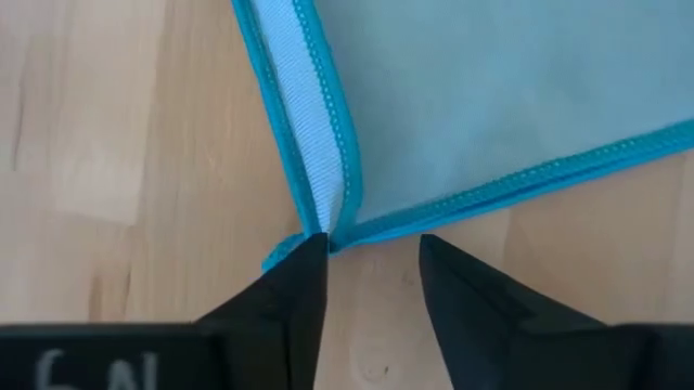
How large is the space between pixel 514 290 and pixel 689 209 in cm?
7.8

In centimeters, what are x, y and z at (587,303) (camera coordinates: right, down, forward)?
(7.6, 3.5, 11.0)

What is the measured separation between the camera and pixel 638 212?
107mm

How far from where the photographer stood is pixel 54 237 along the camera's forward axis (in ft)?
0.51

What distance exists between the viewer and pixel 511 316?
6.1 centimetres

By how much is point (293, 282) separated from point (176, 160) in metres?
0.10

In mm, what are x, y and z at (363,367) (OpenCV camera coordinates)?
(6, 62, 124)

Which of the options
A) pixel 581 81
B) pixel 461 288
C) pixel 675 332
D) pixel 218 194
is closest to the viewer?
pixel 675 332

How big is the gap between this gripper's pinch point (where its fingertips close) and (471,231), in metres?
0.03

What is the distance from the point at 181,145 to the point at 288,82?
51mm

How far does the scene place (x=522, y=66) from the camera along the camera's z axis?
0.12 meters

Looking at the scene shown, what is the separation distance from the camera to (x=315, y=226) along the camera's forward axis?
0.414 ft

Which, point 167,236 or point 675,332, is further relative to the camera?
point 167,236

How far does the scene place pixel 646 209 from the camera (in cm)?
10.7

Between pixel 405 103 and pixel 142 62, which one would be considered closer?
pixel 405 103

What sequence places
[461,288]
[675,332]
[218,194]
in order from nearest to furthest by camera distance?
[675,332]
[461,288]
[218,194]

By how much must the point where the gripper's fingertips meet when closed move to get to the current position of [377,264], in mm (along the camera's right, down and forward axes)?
(1, 7, 15)

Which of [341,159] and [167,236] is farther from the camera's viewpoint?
[167,236]

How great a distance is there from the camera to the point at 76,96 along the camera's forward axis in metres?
0.15

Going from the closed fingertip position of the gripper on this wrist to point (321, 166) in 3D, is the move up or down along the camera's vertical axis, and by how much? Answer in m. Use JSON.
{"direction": "up", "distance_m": 0.028}

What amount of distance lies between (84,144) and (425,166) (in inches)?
5.72

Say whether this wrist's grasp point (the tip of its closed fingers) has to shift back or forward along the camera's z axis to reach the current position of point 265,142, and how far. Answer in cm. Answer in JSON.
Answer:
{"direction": "forward", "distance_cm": 2.5}

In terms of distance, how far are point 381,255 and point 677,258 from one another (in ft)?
0.29

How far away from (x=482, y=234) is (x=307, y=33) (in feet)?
0.30

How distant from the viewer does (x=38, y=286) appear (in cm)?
15.6

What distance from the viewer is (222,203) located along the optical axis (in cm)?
13.7

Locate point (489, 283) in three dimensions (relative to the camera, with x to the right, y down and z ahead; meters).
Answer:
(0.030, 0.019, 0.074)
